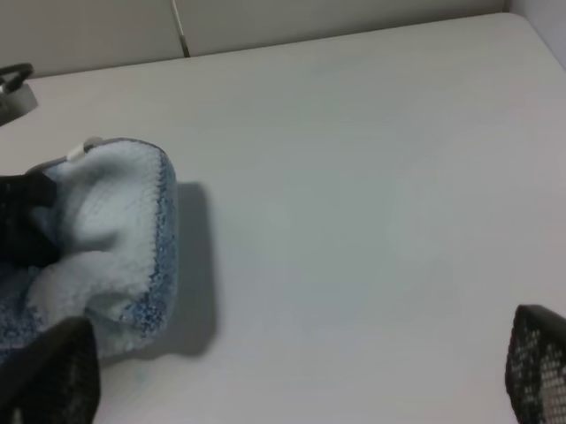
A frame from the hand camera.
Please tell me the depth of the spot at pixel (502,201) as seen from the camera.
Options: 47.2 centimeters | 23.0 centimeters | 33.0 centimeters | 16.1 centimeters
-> 47.2 centimeters
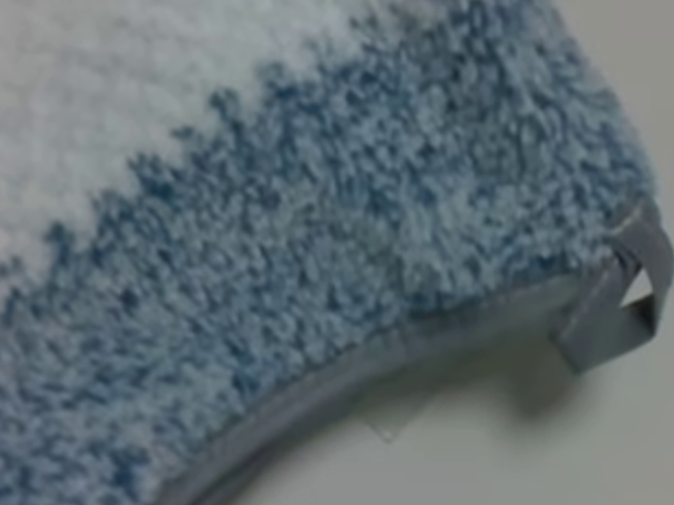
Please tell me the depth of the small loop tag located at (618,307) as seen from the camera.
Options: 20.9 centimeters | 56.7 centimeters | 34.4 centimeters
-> 20.9 centimeters
